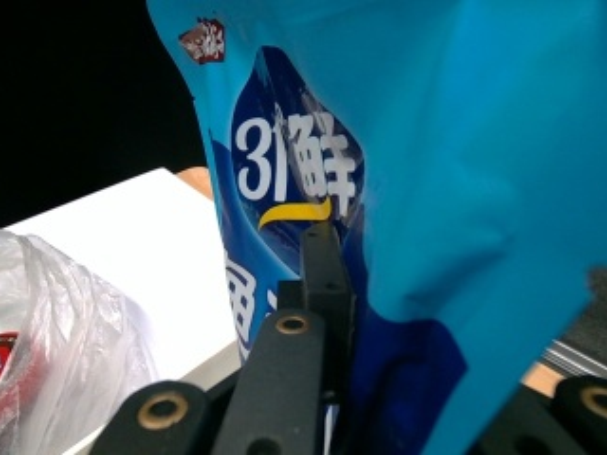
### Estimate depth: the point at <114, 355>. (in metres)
0.319 metres.

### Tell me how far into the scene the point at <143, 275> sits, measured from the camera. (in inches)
Looks like 17.4 inches.

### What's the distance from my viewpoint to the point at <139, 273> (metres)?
I'd say 0.445 metres.

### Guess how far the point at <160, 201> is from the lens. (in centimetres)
That's 56.5 centimetres.

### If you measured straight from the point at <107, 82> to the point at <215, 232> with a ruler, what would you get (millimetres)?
Just about 795 millimetres.

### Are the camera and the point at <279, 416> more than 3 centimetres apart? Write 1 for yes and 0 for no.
1

